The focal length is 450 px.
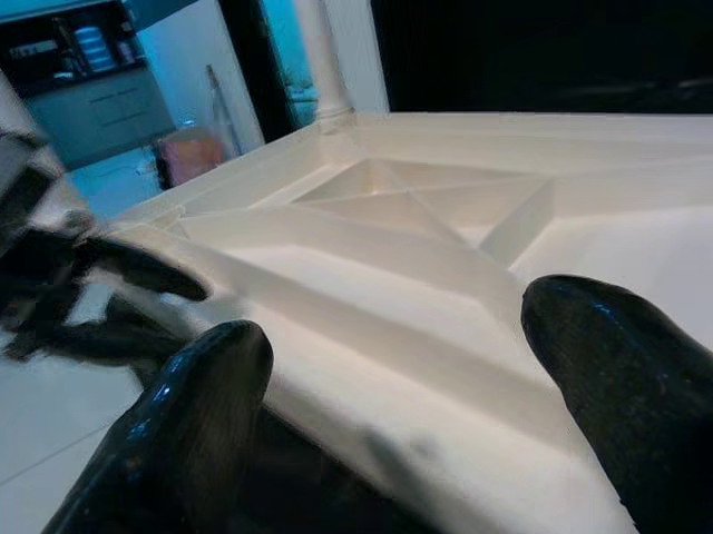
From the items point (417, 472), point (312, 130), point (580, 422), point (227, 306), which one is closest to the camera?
point (580, 422)

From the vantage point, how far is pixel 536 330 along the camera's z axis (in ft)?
0.32

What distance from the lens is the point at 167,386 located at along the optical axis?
70 millimetres

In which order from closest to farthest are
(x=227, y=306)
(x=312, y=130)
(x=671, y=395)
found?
(x=671, y=395) < (x=227, y=306) < (x=312, y=130)

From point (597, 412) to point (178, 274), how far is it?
10.14 inches

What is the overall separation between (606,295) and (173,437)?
0.07 meters

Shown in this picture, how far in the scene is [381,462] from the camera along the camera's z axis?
19.4cm

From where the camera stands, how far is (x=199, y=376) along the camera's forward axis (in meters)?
0.07

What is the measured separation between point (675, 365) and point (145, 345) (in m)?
0.23

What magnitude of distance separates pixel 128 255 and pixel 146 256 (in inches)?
0.49

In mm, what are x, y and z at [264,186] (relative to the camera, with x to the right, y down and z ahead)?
(-107, -88, 522)

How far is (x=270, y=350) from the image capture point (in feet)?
0.35

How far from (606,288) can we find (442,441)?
134 millimetres

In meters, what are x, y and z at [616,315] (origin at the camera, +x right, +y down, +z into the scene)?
(0.042, 0.009, 0.073)

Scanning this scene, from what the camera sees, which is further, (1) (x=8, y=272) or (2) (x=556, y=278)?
(1) (x=8, y=272)

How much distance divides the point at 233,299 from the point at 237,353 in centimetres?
21.7

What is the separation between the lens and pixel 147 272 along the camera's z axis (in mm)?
275

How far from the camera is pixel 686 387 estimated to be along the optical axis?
60mm

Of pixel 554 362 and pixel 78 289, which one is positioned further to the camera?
pixel 78 289

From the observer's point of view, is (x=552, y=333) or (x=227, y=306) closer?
(x=552, y=333)

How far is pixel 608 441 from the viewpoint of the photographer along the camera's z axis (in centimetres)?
7.4

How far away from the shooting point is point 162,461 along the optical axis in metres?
0.06

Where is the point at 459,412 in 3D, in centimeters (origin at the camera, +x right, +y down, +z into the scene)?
(4.7, 6.9, 20.5)
